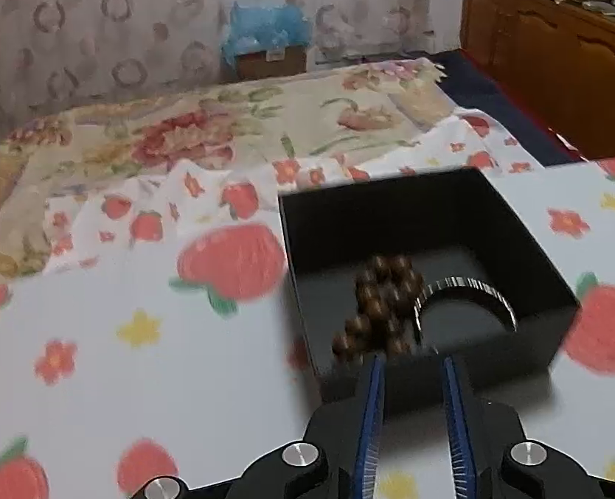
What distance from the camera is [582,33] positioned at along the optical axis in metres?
1.273

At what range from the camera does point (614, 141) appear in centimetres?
126.2

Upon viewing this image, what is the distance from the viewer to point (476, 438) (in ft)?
0.254

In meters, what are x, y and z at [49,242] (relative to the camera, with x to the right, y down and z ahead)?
(-0.500, -0.015, 0.766)

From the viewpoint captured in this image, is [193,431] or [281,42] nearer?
[193,431]

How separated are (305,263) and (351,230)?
3.6 cm

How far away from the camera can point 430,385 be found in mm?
196

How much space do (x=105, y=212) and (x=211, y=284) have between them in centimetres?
61.2

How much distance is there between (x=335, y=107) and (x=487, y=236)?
95.5 centimetres

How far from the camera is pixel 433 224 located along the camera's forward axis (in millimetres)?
289

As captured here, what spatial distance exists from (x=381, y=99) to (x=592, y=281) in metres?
0.998

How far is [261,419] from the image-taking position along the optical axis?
0.732ft

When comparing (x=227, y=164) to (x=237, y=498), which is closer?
(x=237, y=498)

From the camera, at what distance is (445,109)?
1096mm

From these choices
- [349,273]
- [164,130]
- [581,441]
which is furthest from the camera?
[164,130]

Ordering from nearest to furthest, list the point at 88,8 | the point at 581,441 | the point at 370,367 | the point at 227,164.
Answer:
1. the point at 370,367
2. the point at 581,441
3. the point at 227,164
4. the point at 88,8

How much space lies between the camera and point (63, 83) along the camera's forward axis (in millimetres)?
1757

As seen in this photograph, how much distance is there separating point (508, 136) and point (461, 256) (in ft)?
2.542

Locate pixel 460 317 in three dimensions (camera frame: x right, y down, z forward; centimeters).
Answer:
(8.9, 4.0, 25.4)

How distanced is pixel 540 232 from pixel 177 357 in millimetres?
265

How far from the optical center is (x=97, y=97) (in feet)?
6.071

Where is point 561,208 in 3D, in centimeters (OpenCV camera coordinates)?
(20.2, -3.4, 32.2)

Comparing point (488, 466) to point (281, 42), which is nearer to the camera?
point (488, 466)
